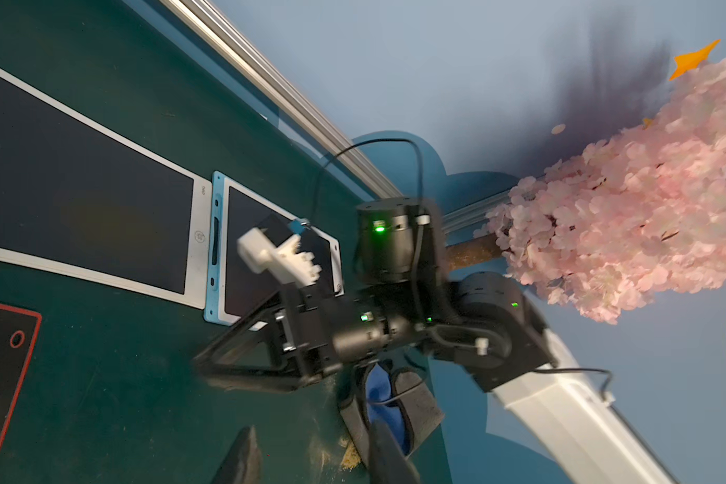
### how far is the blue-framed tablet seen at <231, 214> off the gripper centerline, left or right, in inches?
For the blue-framed tablet seen at <231, 214>: 4.1 inches to the left.

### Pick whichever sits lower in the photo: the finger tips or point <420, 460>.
In the photo, point <420, 460> appears lower than the finger tips.

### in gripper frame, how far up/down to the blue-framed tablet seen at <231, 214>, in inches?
The up/down offset of the blue-framed tablet seen at <231, 214> from the tool axis, in gripper coordinates, is 4.1 inches down.

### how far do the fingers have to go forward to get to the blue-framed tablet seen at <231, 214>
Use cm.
Still 33.5 centimeters.

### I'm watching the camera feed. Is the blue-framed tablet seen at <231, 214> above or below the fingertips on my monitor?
In the picture, the blue-framed tablet seen at <231, 214> is above the fingertips.

